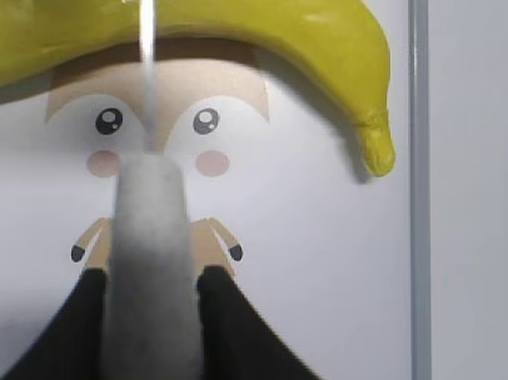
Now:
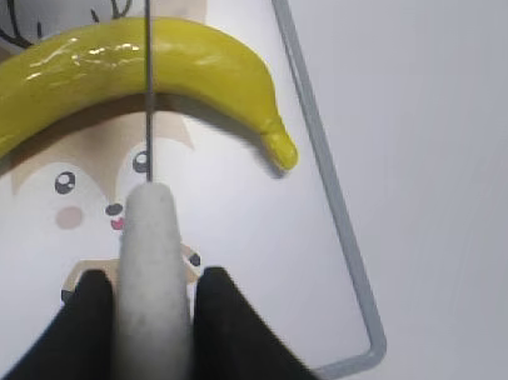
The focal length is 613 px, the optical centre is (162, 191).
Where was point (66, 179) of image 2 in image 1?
[112, 117]
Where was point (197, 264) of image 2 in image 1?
[237, 258]
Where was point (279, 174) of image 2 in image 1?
[363, 178]
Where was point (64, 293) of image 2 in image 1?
[75, 250]
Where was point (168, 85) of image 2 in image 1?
[265, 36]
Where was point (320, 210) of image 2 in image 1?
[399, 233]
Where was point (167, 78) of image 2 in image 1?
[266, 26]
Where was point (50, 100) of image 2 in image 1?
[118, 16]
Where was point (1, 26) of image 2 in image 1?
out of view
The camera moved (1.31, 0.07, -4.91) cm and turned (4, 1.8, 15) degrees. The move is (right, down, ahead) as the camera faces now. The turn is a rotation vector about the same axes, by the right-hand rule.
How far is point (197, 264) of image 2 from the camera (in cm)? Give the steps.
In image 1: (237, 258)
Lens distortion: small
With the camera's turn undone = (237, 258) rotated by (-4, -1.8, -15) degrees = (239, 281)
Shift in x = 239 - 197 = 42 px
Pixels from centre = 239 - 162 = 77 px
Depth = (focal length * move right - pixels from centre * move ahead) / shift = (613 * 1.31 - 77 * (-4.91)) / 42 = (803.03 - (-378.07)) / 42 = 1181.1 / 42 = 28.1 cm
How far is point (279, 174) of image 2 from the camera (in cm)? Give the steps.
In image 1: (363, 178)
Lens distortion: small
With the camera's turn undone = (363, 178) rotated by (-4, -1.8, -15) degrees = (337, 172)
Shift in x = 337 - 279 = 58 px
Pixels from centre = 337 - 162 = 175 px
Depth = (focal length * move right - pixels from centre * move ahead) / shift = (613 * 1.31 - 175 * (-4.91)) / 58 = (803.03 - (-859.25)) / 58 = 1662.28 / 58 = 28.7 cm
